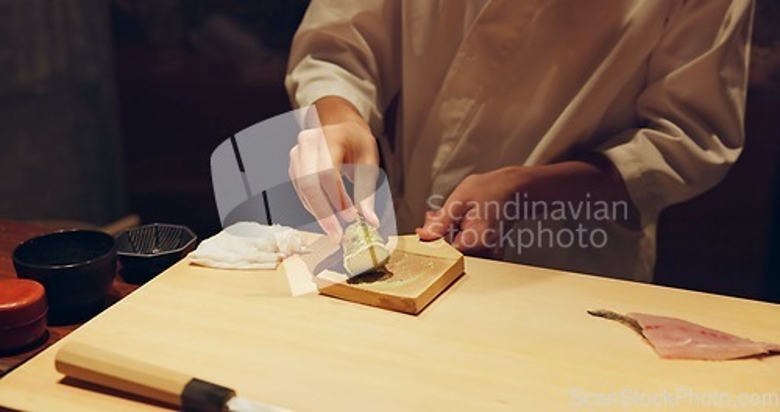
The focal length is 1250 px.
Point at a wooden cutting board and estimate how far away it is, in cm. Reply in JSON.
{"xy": [400, 277], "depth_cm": 141.4}
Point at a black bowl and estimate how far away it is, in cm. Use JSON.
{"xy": [69, 270], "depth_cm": 138.7}
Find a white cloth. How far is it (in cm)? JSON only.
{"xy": [248, 247], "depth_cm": 148.3}
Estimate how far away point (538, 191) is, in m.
1.605
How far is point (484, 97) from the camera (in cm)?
167.8
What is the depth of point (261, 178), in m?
1.623
